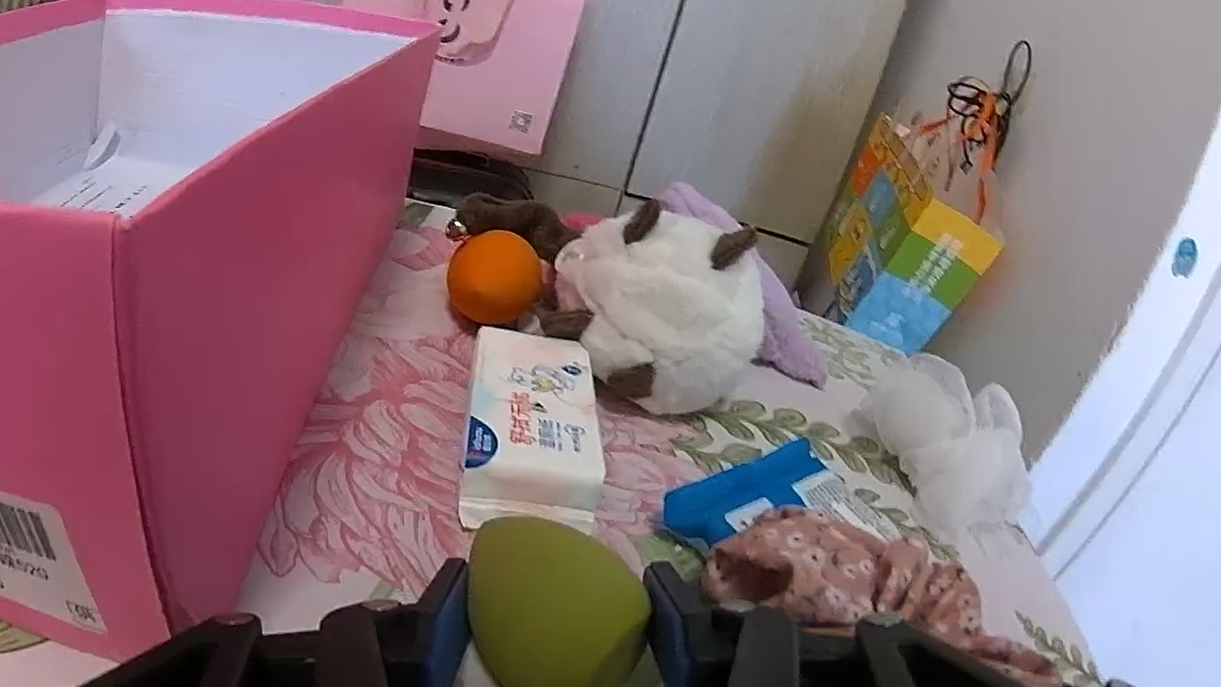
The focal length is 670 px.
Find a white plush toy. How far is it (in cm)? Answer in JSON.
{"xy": [661, 297], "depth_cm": 22.9}
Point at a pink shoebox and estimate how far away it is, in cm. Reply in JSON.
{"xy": [108, 220], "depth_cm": 6.2}
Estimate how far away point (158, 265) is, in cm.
7.4
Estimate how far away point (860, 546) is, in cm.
15.6
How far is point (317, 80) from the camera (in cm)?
29.7
